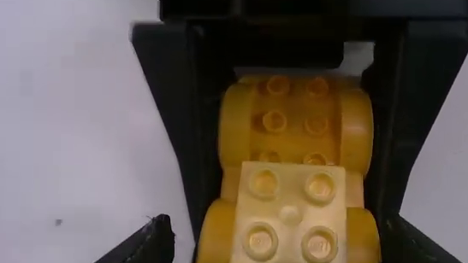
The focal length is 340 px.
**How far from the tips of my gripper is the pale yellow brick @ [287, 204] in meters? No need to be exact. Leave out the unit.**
0.01

